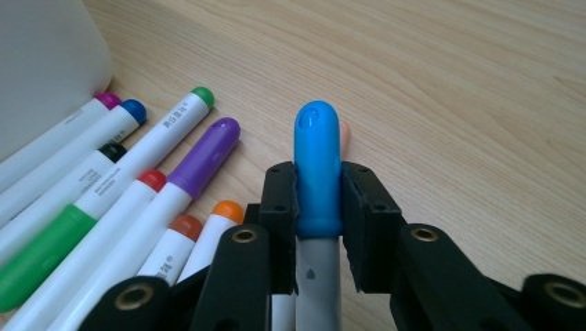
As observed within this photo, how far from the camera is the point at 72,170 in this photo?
0.145m

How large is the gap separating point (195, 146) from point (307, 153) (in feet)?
0.256

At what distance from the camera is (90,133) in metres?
0.154

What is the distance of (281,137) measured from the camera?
17.0 cm

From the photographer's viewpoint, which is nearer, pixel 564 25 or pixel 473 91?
pixel 473 91

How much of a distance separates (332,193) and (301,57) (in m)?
0.140

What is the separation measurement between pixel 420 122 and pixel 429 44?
0.230 ft

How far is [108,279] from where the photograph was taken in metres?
0.120

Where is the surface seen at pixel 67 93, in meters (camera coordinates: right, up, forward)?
(-0.116, 0.037, 0.154)

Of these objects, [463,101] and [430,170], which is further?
[463,101]

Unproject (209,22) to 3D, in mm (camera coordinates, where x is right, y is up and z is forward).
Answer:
(-61, 106, 221)

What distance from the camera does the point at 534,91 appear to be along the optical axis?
0.607 ft

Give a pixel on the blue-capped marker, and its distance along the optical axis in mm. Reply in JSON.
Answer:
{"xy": [318, 166], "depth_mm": 91}

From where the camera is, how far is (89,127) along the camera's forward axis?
0.158m

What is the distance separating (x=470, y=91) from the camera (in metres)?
0.185

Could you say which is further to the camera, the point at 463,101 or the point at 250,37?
the point at 250,37

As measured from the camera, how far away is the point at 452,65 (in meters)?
0.197

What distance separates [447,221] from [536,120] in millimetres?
91
